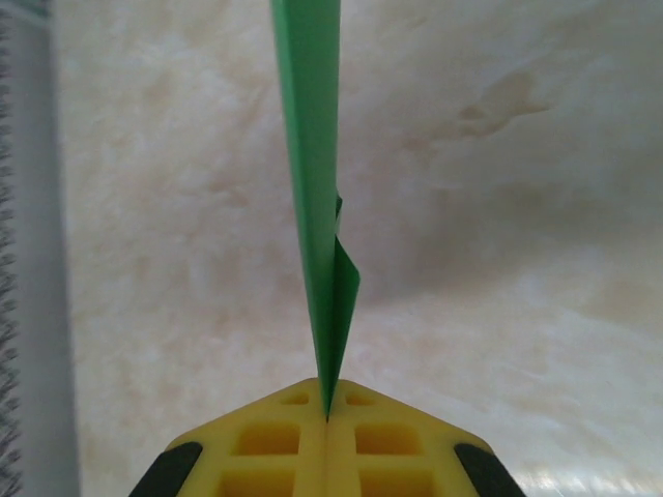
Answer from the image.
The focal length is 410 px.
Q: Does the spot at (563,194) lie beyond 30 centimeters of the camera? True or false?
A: false
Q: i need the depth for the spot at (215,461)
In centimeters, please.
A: 6.1 centimeters
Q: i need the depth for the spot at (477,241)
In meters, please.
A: 0.224 meters
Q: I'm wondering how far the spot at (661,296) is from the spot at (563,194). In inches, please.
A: 2.4 inches
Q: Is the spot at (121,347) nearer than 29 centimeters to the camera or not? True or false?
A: false
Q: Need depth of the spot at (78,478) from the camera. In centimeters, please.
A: 50.9 centimeters
